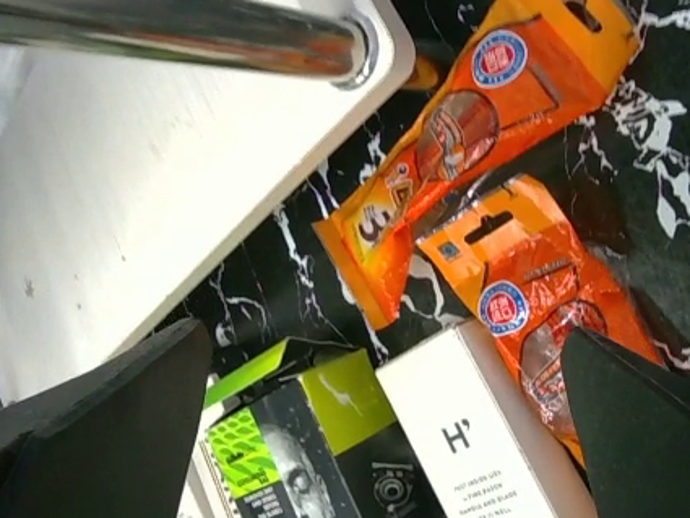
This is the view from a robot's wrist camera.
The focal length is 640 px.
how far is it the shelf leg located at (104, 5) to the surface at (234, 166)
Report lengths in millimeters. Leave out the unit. 148
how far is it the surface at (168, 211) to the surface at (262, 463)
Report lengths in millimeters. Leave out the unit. 149
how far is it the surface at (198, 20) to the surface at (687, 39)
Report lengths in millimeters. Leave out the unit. 178
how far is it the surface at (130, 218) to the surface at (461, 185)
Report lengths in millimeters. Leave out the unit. 205
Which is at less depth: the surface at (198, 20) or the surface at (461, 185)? surface at (198, 20)
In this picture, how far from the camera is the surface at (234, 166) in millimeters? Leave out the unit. 316
